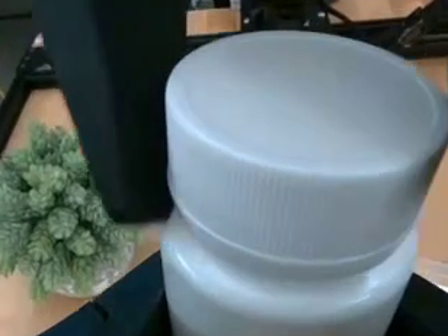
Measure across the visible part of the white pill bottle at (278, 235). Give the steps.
True span ~ 3.8 cm
Edge pixels: (165, 232), (416, 240)
Apparent span = sqrt((416 - 165)**2 + (240 - 232)**2) = 251 px
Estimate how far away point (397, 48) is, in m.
0.605
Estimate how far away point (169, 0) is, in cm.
6.6
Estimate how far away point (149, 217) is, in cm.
7.3
